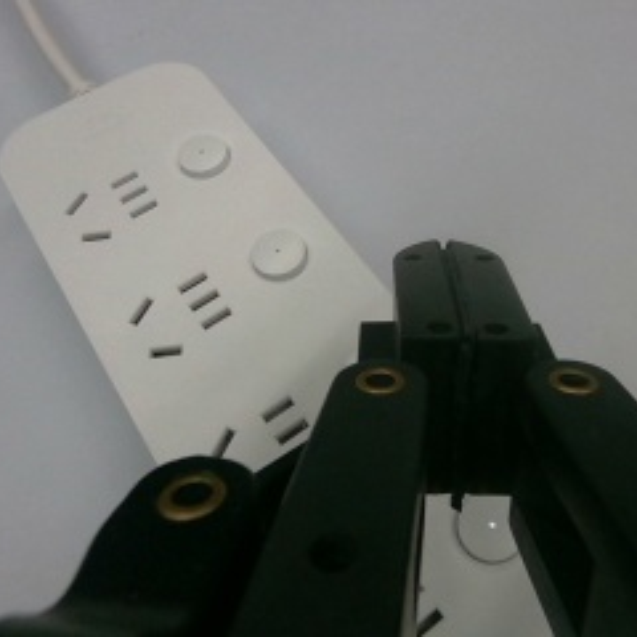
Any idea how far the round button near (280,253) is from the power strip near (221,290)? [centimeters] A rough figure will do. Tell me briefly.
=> About 2 centimeters apart.
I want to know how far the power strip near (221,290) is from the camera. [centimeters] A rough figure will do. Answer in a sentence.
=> I'd say 15 centimeters.
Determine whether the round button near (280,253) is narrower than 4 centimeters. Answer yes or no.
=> Yes.
